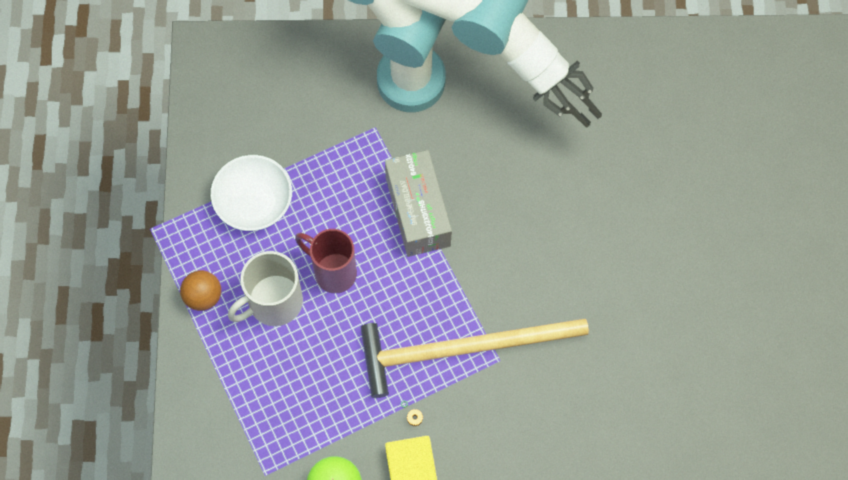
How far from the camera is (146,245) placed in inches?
122.09

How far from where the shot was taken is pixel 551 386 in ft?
6.931

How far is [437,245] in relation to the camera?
216.2 cm

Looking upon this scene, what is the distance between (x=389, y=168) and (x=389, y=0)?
27.1 cm

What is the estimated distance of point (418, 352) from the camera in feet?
6.894

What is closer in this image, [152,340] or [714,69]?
[714,69]

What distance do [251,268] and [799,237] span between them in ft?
2.789

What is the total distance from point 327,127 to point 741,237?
2.215 feet

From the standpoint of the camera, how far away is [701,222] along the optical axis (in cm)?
220.4

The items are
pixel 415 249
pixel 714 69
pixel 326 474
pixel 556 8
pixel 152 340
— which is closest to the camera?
pixel 326 474

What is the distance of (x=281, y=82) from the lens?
2.277 m

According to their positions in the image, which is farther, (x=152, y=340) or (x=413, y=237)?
(x=152, y=340)

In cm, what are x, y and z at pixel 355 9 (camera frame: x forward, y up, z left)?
(330.4, 54.1, 16.1)

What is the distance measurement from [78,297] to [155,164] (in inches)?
13.63

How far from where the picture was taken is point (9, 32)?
10.740 ft

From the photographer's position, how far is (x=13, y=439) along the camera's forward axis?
295.3 cm

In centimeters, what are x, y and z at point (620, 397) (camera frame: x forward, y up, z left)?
(210.8, -23.6, -29.4)
